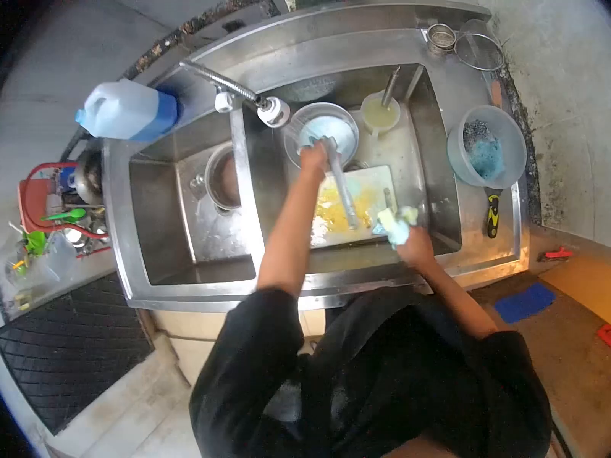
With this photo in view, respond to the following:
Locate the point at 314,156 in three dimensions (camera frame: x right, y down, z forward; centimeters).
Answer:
(1.5, -14.1, 44.1)

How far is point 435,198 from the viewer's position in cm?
73.7

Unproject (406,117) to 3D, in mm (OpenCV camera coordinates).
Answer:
(356, -407, 725)

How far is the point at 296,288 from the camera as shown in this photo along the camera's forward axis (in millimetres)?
357

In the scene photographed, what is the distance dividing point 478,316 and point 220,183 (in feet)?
3.037

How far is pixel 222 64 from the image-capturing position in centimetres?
52.8

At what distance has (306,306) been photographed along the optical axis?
569 mm

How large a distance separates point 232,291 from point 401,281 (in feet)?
1.559

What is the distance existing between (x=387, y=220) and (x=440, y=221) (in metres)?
0.428

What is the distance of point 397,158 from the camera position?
2.548 feet

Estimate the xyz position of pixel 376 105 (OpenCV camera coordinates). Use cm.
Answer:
(20.8, -37.8, 61.5)

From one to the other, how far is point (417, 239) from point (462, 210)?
0.570ft

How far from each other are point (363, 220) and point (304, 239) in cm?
46.7

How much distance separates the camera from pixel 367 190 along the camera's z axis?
806 mm

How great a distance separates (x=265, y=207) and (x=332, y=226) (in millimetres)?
280

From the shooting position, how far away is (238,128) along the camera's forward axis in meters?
0.571

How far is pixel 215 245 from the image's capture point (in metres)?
0.992

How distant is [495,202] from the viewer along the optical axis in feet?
1.428
